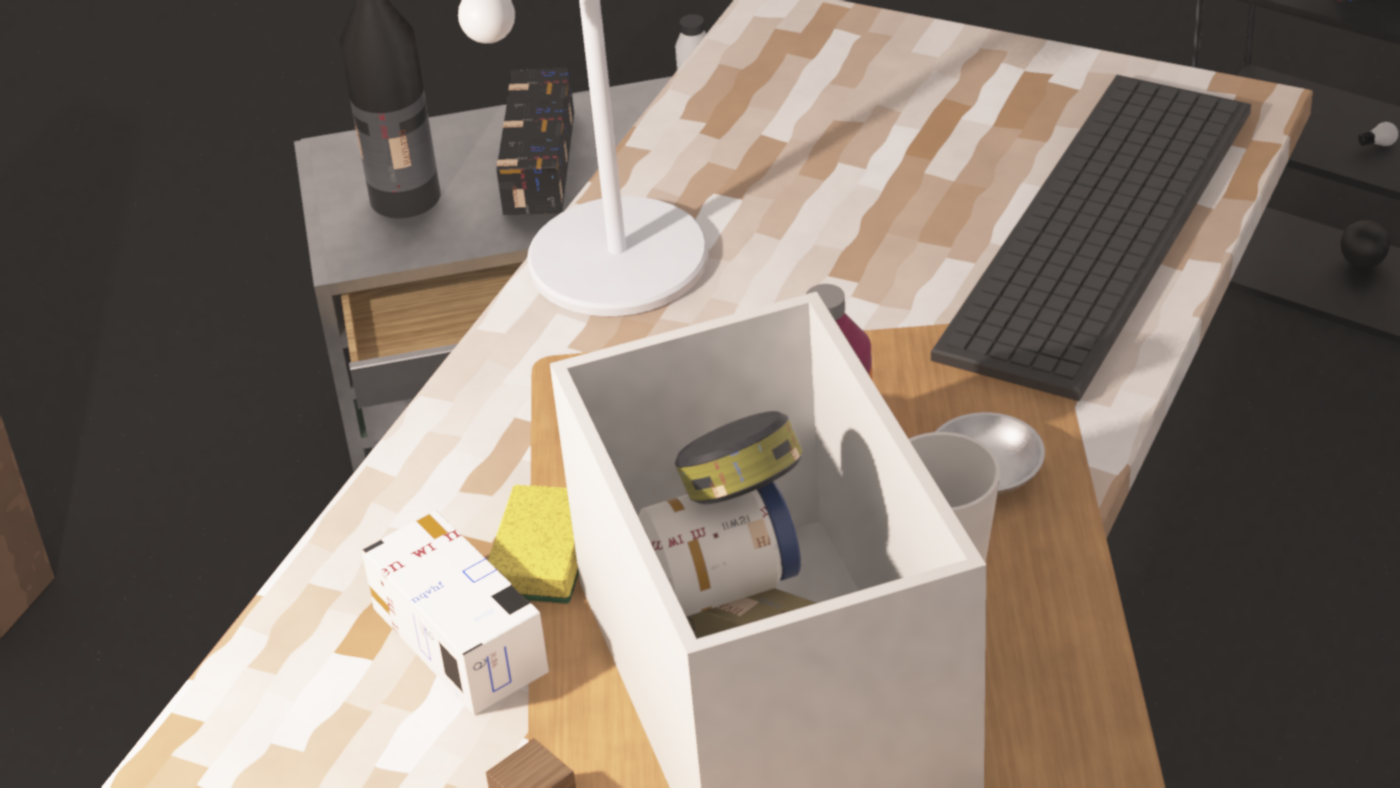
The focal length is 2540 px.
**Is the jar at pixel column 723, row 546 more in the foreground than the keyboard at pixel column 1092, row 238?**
yes

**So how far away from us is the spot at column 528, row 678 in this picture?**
approximately 185 centimetres

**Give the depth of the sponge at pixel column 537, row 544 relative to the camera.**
approximately 192 centimetres

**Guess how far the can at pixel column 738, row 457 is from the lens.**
approximately 172 centimetres

